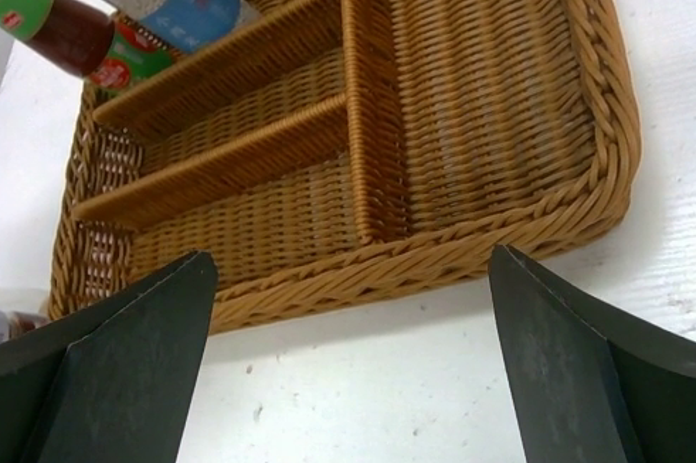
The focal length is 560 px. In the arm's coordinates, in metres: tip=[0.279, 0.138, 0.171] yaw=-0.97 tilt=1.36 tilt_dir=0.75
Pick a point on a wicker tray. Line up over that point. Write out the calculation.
Wicker tray: at (421, 106)
Where the gripper would land: (541, 340)
Offset right in the image ≈ -0.048 m
Offset up in the image ≈ 0.139 m
Image right, in the arm's axes = (cos(yaw), sin(yaw)) = (cos(-0.97), sin(-0.97)) = (0.565, -0.825)
Image up, in the arm's axes = (-sin(yaw), cos(yaw)) = (0.825, 0.565)
Move = offset right × image right + offset up × image up = -0.048 × (0.565, -0.825) + 0.139 × (0.825, 0.565) = (0.088, 0.118) m
Goal = tip + move = (0.279, 0.138) + (0.088, 0.118) = (0.367, 0.256) m
Length of the move = √(0.088² + 0.118²) = 0.147 m
Lined up to begin with (within 0.02 m)? 0.147 ≥ 0.02, so no
